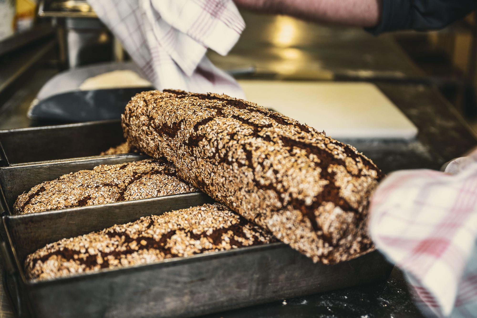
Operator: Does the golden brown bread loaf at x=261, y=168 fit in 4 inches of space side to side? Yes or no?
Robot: No
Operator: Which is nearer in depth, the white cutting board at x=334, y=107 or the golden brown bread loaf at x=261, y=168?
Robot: golden brown bread loaf
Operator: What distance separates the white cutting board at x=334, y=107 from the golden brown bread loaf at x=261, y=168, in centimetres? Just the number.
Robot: 37.9
